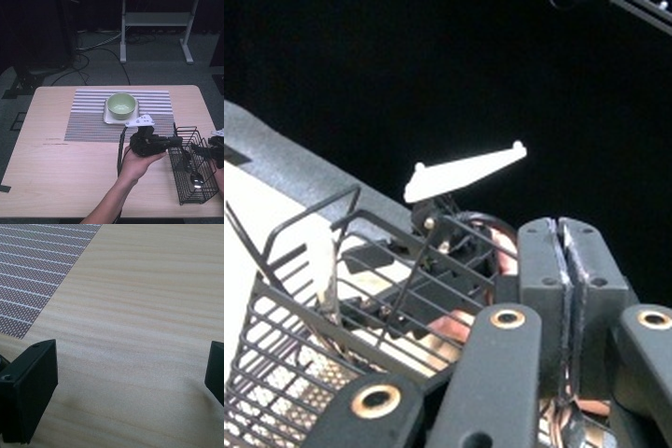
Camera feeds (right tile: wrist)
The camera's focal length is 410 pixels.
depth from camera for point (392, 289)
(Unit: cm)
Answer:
29.5 centimetres.
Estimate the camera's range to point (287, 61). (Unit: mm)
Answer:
Roughly 1383 millimetres.
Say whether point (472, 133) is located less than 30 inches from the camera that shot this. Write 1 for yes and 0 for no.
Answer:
0
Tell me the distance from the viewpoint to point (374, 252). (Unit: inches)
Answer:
Looks like 13.8 inches.
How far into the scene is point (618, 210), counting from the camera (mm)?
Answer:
1136 millimetres.
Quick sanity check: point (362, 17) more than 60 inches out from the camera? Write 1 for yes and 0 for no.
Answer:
0
